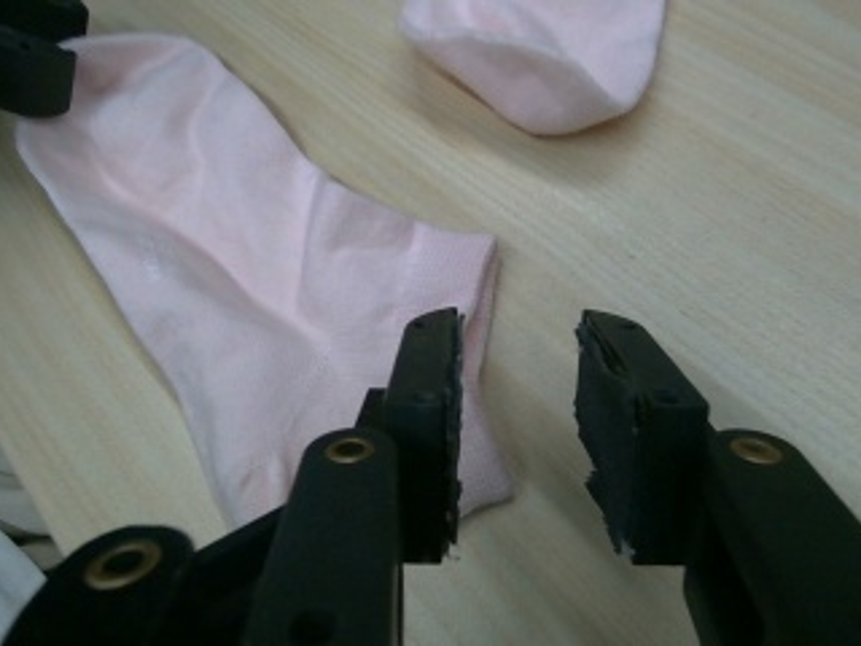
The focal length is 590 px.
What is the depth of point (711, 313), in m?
0.14
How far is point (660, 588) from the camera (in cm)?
11.9
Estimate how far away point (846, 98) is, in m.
0.15
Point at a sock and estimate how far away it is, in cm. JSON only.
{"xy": [552, 57], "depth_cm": 13.8}
